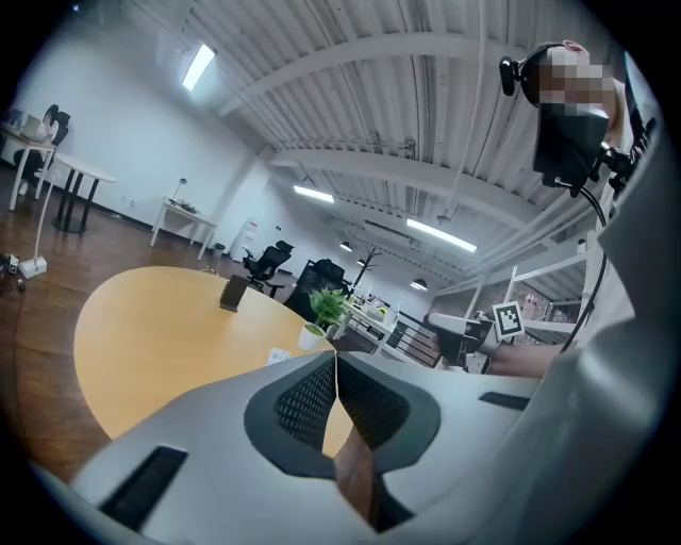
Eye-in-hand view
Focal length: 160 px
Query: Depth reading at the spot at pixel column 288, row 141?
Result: ~2.91 metres
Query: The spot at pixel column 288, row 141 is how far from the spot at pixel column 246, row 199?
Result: ~1.72 metres
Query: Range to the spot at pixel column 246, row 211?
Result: ~3.68 metres
